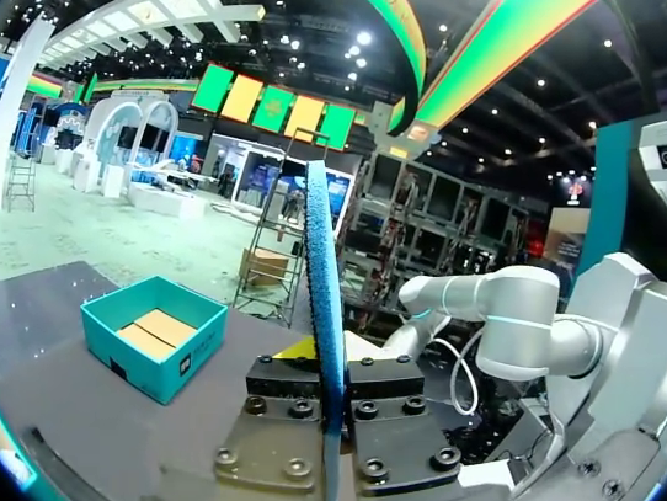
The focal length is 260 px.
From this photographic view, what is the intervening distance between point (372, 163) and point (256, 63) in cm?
630.4

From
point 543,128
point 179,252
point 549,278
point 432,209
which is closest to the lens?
point 549,278

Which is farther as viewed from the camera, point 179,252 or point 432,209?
point 179,252

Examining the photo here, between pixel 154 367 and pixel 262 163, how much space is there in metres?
6.864

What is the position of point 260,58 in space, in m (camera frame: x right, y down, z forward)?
(-2.025, -5.024, 5.322)

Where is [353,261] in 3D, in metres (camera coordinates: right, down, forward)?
(0.185, 0.102, 2.391)

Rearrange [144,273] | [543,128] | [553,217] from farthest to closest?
[553,217], [543,128], [144,273]

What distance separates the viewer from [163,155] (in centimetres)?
511.9

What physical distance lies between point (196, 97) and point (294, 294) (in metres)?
6.209

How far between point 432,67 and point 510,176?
151.62 inches

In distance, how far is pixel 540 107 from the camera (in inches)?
147.59

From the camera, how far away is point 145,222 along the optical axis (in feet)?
13.409

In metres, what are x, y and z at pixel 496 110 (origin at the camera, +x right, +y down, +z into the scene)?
(3.928, -3.378, 4.725)

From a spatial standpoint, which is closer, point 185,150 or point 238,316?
point 238,316

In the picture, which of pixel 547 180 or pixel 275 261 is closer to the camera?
pixel 275 261

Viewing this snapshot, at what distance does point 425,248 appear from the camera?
2377 mm

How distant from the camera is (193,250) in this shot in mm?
3761

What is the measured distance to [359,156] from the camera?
21.603 feet

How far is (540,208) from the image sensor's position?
5637 millimetres

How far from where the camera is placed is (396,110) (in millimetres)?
5925

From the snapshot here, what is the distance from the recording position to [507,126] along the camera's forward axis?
507.4cm

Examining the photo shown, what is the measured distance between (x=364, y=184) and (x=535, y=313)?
2035 millimetres

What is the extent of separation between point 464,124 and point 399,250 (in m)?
5.674
